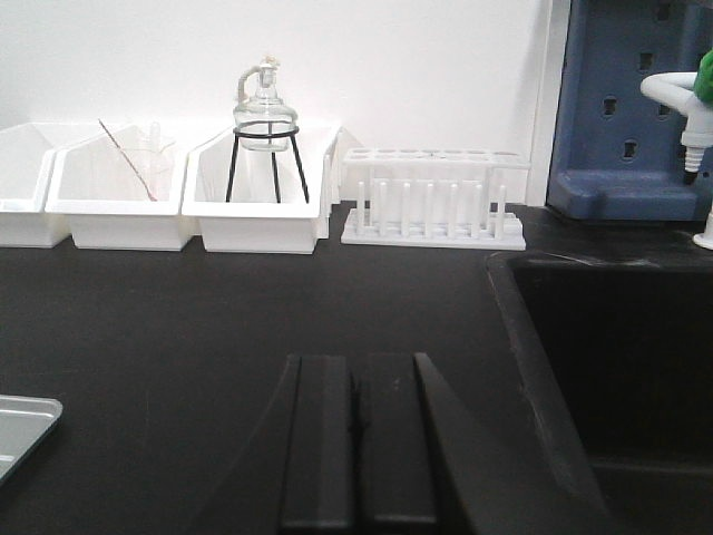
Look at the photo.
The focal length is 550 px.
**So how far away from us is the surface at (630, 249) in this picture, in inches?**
25.3

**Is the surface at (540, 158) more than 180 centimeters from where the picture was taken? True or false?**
False.

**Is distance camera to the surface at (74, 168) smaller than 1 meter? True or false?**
True.

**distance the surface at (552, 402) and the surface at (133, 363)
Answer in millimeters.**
325

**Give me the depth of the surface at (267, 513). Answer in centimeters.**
7.1

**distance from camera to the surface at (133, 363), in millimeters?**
450

